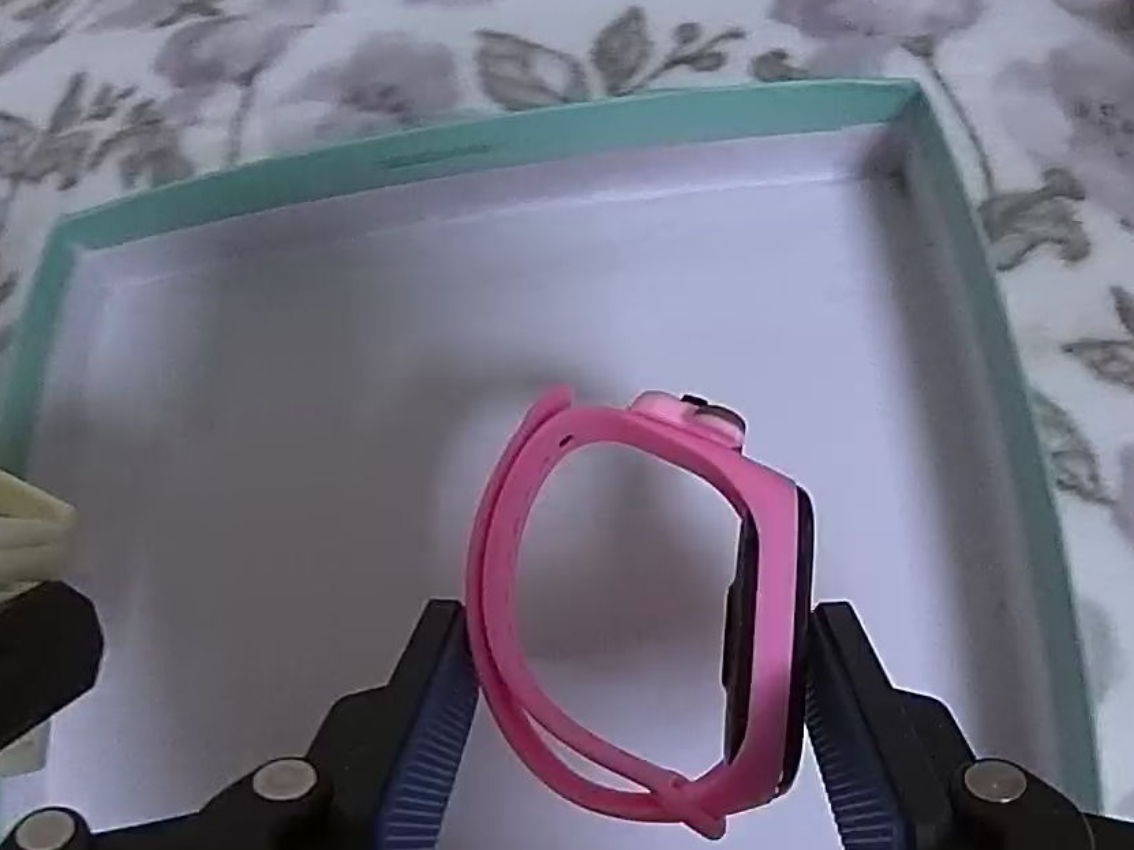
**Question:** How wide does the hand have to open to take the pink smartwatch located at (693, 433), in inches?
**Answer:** approximately 1.9 in

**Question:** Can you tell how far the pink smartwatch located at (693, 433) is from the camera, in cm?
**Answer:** approximately 11.9 cm

